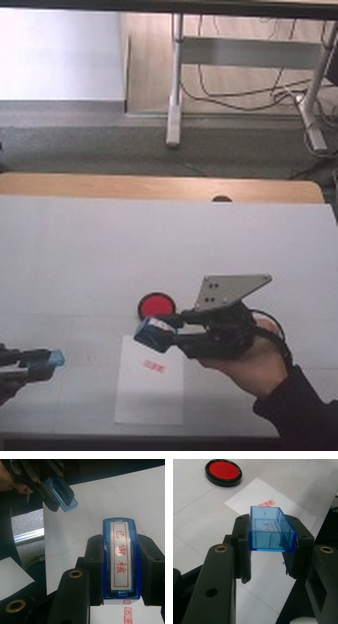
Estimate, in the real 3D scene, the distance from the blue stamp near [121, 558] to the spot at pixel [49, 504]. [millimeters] 178
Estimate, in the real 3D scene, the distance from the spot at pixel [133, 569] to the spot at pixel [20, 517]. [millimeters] 1734
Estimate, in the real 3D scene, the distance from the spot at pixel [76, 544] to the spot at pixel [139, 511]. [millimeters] 162
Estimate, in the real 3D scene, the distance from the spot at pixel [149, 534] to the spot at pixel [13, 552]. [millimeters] 366
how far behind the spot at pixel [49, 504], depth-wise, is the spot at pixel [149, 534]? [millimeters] 74
